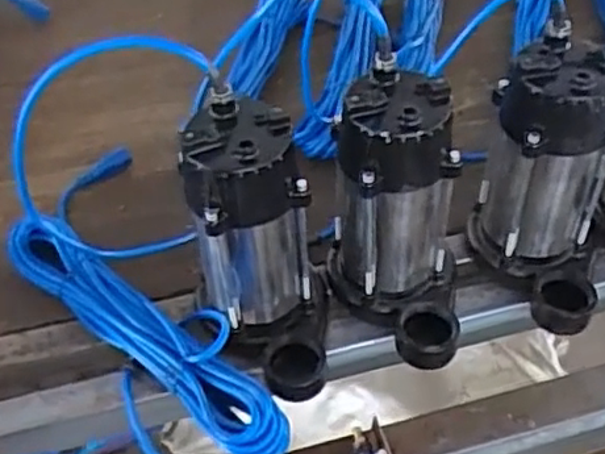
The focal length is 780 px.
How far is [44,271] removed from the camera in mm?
772

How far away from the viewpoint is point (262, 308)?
28.59 inches

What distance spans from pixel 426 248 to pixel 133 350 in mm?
289

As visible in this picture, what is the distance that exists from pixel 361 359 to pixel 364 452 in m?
0.137

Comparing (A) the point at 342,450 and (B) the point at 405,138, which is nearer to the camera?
(B) the point at 405,138

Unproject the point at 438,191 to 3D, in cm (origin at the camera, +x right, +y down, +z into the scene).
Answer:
(11.4, -3.0, 65.6)

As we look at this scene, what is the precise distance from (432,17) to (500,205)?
36.4cm

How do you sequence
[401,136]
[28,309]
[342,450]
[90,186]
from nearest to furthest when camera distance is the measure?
[401,136] < [342,450] < [28,309] < [90,186]

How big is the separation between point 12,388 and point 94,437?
0.107 metres

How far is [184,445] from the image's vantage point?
1491 millimetres

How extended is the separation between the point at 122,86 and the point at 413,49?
1.299 feet

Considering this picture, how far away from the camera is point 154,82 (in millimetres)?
1040

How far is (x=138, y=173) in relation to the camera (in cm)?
91.4

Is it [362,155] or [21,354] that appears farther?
[21,354]

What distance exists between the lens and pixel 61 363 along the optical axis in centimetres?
76.2

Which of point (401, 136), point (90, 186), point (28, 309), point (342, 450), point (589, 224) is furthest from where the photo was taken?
point (90, 186)

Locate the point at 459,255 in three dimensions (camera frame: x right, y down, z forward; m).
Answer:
(0.166, 0.030, 0.828)

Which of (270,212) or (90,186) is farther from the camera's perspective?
(90,186)

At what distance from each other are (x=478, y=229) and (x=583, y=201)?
11.4 cm

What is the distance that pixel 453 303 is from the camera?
757 millimetres

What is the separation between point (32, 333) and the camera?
77.0 cm

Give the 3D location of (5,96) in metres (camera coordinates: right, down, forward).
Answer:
(-0.446, -0.196, 1.154)

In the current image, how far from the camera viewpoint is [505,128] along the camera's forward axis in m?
0.680
